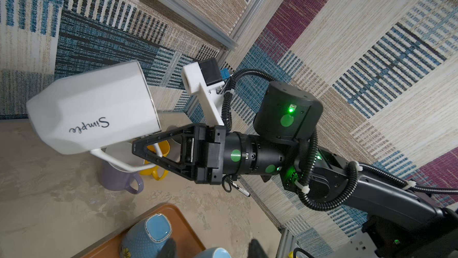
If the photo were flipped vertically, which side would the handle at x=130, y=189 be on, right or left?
left

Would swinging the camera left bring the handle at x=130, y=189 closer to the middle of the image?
yes

